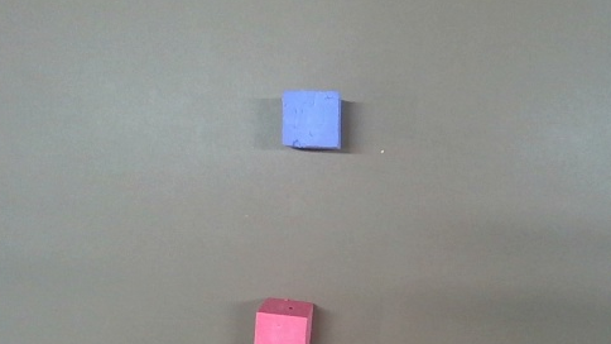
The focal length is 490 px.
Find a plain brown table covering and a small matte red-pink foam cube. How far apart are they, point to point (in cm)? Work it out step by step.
Plain brown table covering: at (572, 185), depth ≈ 58.6 cm
Small matte red-pink foam cube: at (283, 333), depth ≈ 56.8 cm
Difference in the image plane ≈ 38.6 cm
Depth difference = 58.6 - 56.8 = 1.8 cm
Straight-line distance = √(difference in the image plane² + depth difference²) = √(38.6² + 1.8²) = 38.6 cm
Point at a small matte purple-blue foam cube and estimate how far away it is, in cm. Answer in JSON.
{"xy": [312, 120], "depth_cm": 52.6}
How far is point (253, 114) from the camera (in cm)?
58.6
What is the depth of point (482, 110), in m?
0.577
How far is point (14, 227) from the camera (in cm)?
61.5
